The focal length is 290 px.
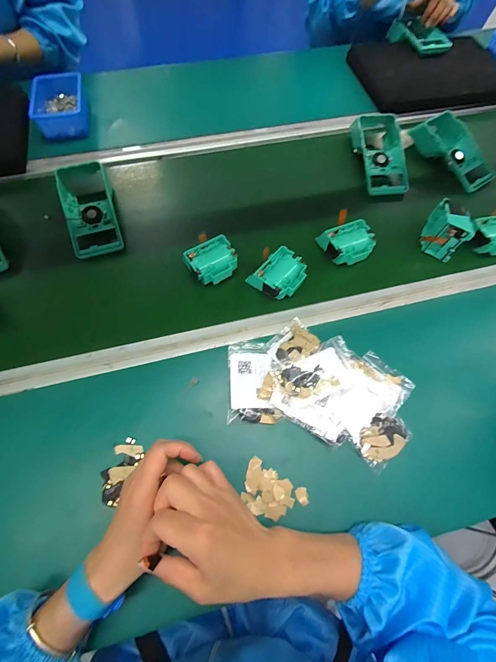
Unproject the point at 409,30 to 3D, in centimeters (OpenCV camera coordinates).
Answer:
(39.4, -73.2, 71.9)

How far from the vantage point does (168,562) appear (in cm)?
26.2

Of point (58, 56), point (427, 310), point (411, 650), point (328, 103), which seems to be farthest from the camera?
point (328, 103)

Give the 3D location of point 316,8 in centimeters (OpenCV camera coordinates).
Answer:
(18.0, -84.6, 77.3)

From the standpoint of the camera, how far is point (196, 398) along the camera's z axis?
1.340 ft

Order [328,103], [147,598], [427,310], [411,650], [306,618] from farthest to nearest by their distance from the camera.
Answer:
[328,103], [427,310], [306,618], [147,598], [411,650]

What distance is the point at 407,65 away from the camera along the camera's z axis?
0.699 metres

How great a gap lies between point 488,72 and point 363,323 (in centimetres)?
77.0

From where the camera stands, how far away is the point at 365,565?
29.2 centimetres

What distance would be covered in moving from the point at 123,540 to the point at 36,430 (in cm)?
27.2

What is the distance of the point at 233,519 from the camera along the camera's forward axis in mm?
272

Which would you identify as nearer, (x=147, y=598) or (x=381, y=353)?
(x=147, y=598)

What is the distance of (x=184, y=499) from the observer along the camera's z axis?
0.889 feet

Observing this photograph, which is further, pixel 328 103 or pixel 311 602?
pixel 328 103

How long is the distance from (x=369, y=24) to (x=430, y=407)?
994 millimetres

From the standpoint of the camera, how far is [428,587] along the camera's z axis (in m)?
0.277

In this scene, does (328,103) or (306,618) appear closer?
(306,618)

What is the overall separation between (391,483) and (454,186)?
61.4 cm

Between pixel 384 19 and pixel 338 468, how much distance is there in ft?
3.601

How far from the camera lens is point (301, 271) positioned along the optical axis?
1.532ft

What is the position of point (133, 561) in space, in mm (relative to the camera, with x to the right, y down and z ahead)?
(-105, 210, 268)

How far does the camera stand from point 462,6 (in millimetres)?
817

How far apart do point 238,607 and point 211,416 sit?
256 mm
